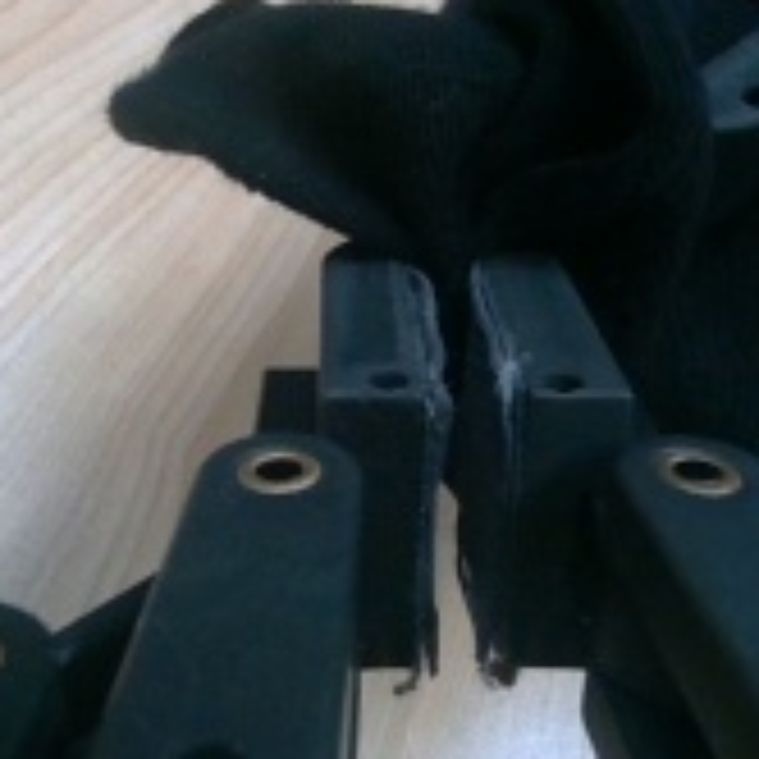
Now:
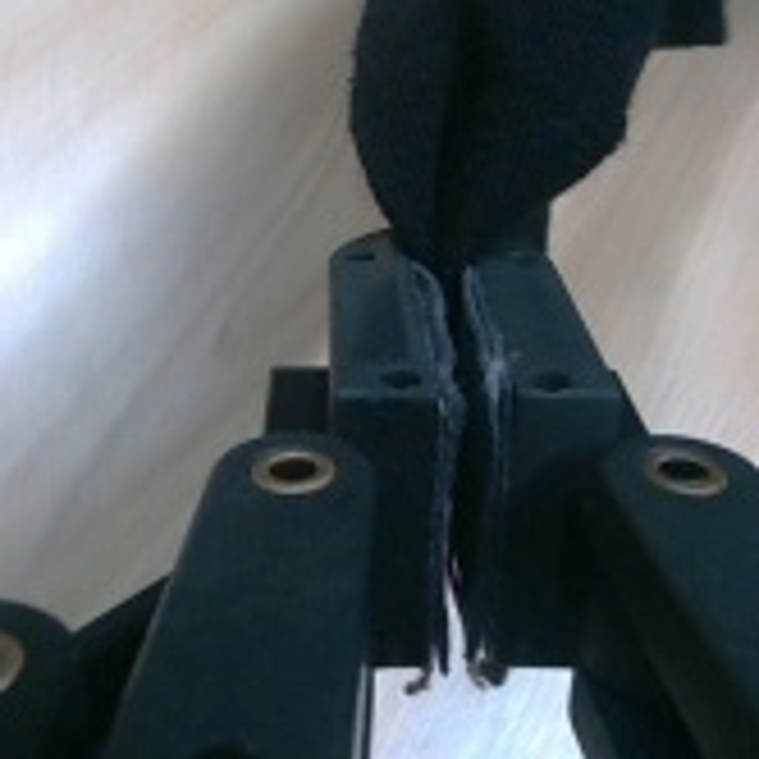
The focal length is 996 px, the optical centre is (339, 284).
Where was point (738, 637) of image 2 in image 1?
on the gripper
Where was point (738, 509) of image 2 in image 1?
on the gripper
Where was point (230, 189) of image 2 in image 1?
hidden
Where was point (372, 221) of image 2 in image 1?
hidden
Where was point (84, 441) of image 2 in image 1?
out of view
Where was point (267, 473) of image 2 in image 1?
on the gripper
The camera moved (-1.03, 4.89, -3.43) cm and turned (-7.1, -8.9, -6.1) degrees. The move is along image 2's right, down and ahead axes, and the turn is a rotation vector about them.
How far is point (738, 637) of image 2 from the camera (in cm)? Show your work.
In image 1: it moves with the camera, so can't triangulate
Depth by eye ≈ 5.7 cm
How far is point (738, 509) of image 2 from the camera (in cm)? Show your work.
In image 1: it moves with the camera, so can't triangulate
Depth by eye ≈ 6.9 cm
